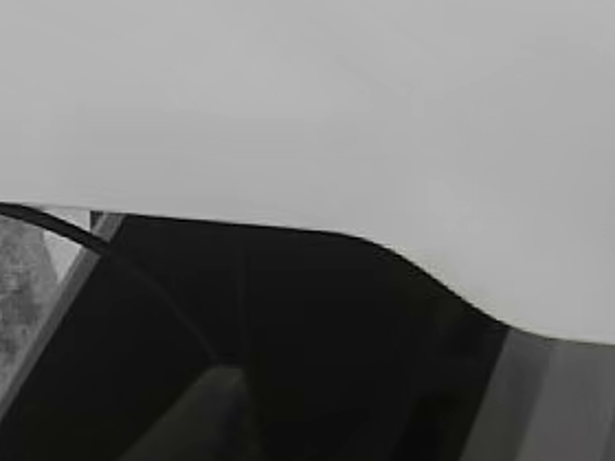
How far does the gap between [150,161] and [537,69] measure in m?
0.113

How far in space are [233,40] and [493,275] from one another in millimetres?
93

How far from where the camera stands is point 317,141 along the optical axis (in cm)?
29.0

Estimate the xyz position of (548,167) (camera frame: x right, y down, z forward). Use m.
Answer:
(0.061, -0.016, 0.271)

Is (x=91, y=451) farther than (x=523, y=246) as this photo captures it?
Yes

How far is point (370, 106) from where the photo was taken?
0.926ft

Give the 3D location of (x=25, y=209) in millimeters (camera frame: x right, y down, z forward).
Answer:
(-85, -7, 345)

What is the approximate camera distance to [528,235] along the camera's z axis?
279 mm

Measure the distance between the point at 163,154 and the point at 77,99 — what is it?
0.029 meters

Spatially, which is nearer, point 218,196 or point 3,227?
point 218,196

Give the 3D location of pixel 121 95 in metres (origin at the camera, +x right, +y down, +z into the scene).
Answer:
(-0.051, -0.038, 0.306)

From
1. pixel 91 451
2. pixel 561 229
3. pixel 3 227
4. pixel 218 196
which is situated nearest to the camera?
pixel 561 229

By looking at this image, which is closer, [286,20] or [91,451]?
[286,20]

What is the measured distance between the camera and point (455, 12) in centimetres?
26.6

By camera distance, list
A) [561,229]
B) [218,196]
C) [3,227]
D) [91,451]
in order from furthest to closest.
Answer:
[3,227]
[91,451]
[218,196]
[561,229]

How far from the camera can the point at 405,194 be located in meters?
0.287

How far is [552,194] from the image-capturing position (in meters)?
0.273

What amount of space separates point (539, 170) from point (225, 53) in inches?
3.52

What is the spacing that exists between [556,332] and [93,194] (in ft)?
0.450

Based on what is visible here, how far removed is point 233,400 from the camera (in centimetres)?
11.0

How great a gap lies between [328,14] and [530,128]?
6.0 centimetres

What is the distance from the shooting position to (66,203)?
12.76 inches

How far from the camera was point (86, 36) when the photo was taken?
0.303 metres
